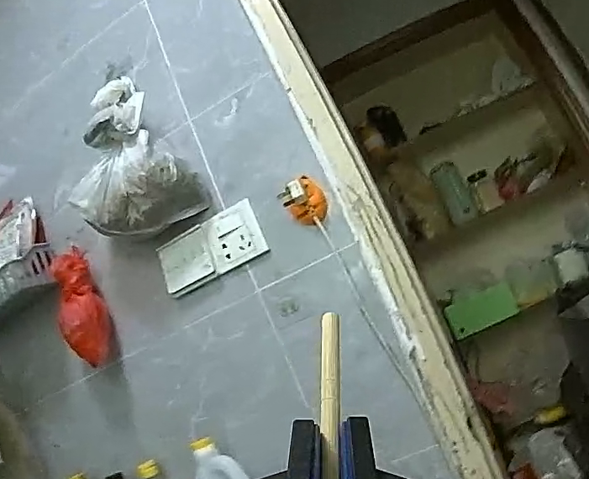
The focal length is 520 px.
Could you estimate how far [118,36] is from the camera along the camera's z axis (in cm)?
87.8

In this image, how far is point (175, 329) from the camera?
0.771 meters

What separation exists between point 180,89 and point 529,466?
4.597 feet

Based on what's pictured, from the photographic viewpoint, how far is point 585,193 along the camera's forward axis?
5.916ft

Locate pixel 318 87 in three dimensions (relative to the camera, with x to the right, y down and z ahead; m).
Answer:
(0.035, -0.233, 0.769)

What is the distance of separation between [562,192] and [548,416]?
87.4cm

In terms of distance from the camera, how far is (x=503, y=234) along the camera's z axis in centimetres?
190.4

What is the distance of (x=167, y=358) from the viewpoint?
771 millimetres

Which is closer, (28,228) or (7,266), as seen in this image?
(7,266)

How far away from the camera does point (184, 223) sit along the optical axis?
0.774m

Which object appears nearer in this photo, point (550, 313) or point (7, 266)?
point (7, 266)

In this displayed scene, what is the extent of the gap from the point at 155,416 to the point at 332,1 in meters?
1.642

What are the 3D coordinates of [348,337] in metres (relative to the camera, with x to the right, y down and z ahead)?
(0.073, 0.132, 0.689)

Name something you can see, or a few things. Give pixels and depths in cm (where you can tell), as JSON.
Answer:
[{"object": "open doorway", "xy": [527, 240], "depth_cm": 187.4}, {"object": "single wooden chopstick", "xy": [329, 375]}]

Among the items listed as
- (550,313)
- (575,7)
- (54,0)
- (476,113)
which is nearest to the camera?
(54,0)

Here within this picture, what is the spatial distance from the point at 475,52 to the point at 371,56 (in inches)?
18.07

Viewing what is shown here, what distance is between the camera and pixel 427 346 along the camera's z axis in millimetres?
667

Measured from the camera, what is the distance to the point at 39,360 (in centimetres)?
86.2
